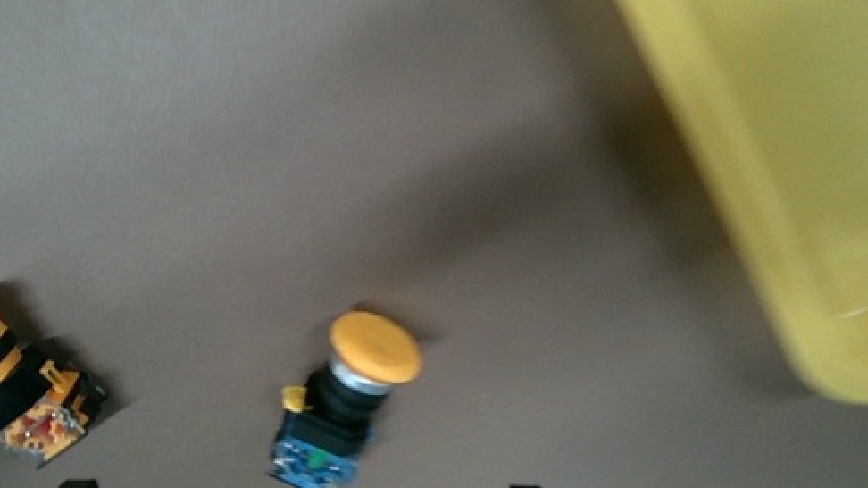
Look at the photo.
- breadth of the yellow button at [377, 347]: 38 millimeters
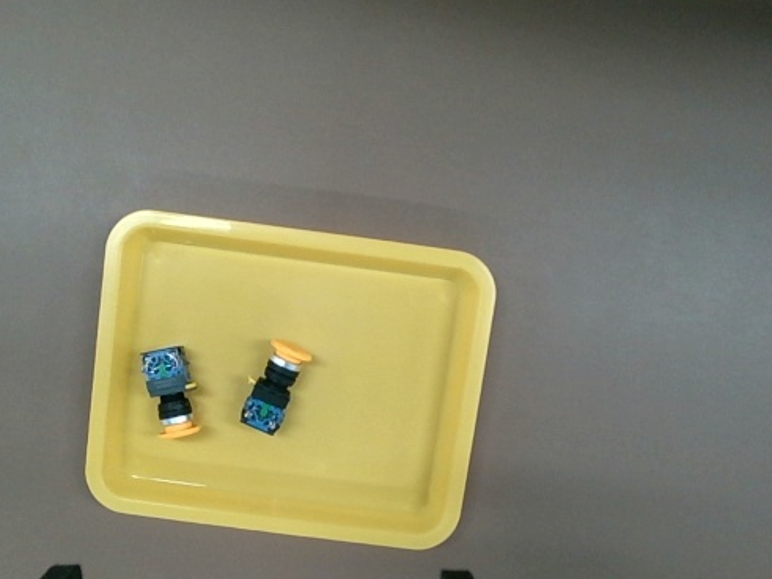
- breadth of the yellow tray at [365, 463]: 330 millimeters
